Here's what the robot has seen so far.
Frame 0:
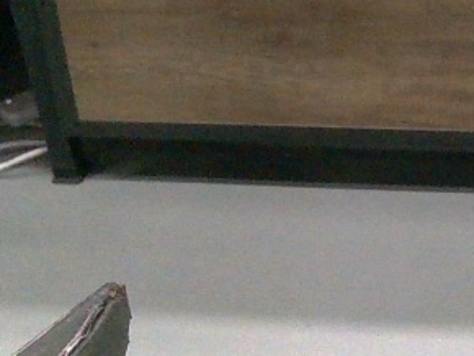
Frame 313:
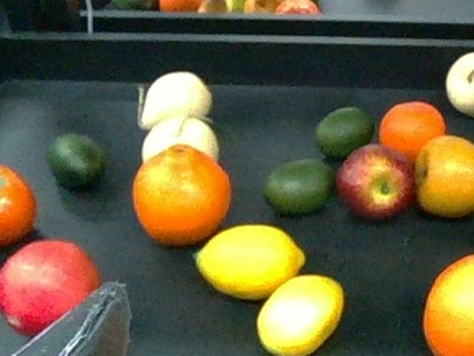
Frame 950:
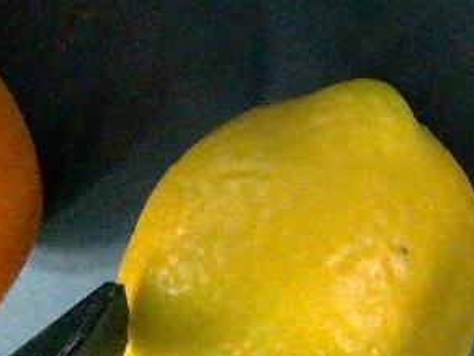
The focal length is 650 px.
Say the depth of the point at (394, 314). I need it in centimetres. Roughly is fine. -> 9 centimetres
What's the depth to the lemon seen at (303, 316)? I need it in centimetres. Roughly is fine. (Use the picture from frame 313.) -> 54 centimetres
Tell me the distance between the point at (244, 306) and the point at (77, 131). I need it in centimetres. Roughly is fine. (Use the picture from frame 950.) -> 11 centimetres
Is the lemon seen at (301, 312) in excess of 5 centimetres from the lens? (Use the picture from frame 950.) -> yes
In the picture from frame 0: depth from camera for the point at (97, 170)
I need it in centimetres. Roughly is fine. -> 117 centimetres
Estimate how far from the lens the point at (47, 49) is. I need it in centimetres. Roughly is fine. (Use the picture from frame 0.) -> 102 centimetres
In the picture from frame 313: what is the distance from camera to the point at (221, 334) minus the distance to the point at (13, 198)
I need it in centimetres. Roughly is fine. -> -12 centimetres
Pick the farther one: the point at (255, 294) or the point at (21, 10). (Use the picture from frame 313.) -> the point at (21, 10)
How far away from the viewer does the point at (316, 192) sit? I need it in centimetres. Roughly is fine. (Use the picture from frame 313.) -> 70 centimetres
